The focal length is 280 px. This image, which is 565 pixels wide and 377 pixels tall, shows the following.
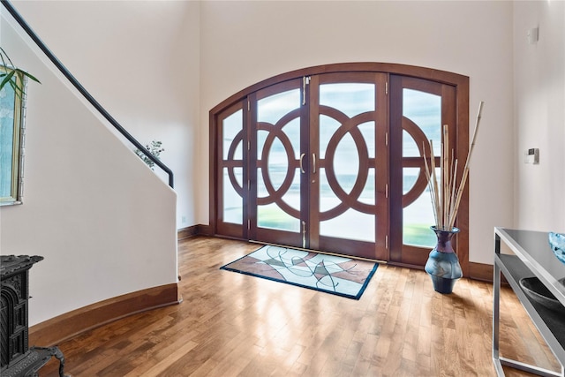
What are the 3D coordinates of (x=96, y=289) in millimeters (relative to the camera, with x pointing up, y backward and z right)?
(-686, -1894, -1267)

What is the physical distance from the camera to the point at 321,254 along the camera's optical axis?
3.58m

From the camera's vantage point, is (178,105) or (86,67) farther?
(178,105)

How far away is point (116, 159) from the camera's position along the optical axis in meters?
1.93

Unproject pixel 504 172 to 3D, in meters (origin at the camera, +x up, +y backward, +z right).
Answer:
(0.15, -2.68, 2.14)

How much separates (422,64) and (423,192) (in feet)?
4.52

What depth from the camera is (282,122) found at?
12.8 feet

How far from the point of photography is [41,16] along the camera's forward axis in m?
2.83

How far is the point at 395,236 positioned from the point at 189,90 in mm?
3710

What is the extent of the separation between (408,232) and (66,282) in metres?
3.14

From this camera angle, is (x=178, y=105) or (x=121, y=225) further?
(x=178, y=105)

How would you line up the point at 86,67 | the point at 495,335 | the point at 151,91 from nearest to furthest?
the point at 495,335, the point at 86,67, the point at 151,91

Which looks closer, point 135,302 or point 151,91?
point 135,302

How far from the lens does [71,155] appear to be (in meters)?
1.73

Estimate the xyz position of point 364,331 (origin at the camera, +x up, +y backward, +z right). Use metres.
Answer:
(-0.96, -1.87, 0.55)

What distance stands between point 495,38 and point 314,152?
213 cm

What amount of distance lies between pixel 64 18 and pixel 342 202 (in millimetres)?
3759

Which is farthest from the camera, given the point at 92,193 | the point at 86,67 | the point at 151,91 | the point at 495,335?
the point at 151,91

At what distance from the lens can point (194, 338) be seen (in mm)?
1777

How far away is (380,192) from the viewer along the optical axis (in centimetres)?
326

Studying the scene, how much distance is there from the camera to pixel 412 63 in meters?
3.05

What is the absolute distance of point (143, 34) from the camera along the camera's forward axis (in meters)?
3.77

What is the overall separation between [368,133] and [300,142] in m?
0.90
